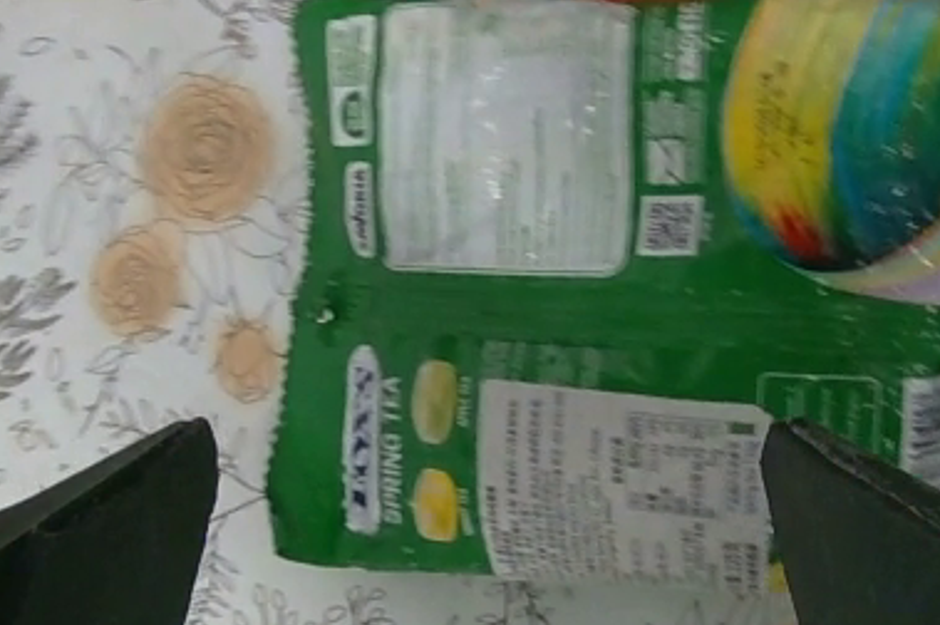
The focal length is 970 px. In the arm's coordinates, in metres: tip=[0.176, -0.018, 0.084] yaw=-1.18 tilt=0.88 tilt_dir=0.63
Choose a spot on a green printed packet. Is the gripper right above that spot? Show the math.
Green printed packet: at (621, 239)
Spot straight below the gripper: (560, 412)
Offset right in the picture: about 0.012 m
Offset up in the picture: about 0.035 m
Picture right, in the arm's axes = (cos(yaw), sin(yaw)) = (cos(-1.18), sin(-1.18)) = (0.381, -0.925)
Picture up, in the arm's axes = (-sin(yaw), cos(yaw)) = (0.925, 0.381)
Move = offset right * picture right + offset up * picture up = 0.012 * (0.381, -0.925) + 0.035 * (0.925, 0.381) = (0.037, 0.002) m
Target = tip + move = (0.176, -0.018) + (0.037, 0.002) = (0.213, -0.016) m
Distance to move = sqrt(0.037^2 + 0.002^2) = 0.037 m
Lined up (within 0.02 m)? 0.037 >= 0.02, so no
